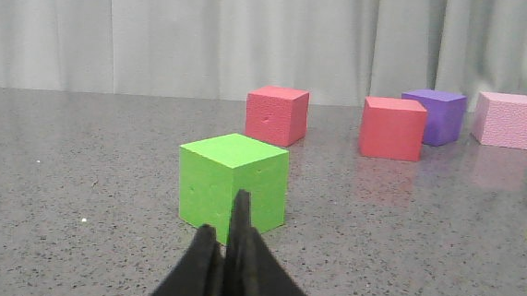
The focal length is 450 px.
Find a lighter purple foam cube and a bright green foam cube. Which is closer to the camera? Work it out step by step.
Lighter purple foam cube: at (446, 107), depth ~ 56.4 cm
Bright green foam cube: at (220, 166), depth ~ 31.3 cm
Compare the depths: 31.3 < 56.4
Answer: bright green foam cube
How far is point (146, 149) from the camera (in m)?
0.520
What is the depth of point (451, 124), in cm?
59.1
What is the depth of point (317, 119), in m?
0.692
